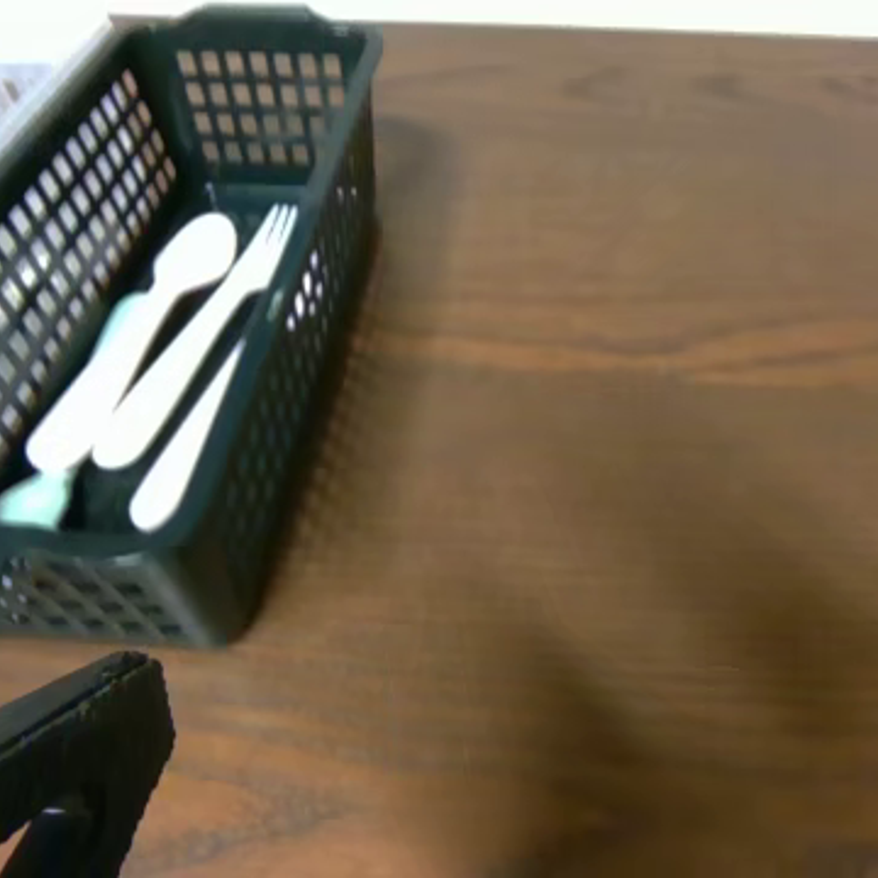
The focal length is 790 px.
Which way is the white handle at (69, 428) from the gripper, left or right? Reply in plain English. The white handle at (69, 428) lies to the gripper's left.
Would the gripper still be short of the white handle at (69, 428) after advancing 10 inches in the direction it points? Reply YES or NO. NO
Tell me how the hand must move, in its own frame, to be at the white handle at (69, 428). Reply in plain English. In the end effector's own frame, reaching the white handle at (69, 428) takes a move of 7.2 inches to the left, 2.2 inches down and 8.3 inches forward.
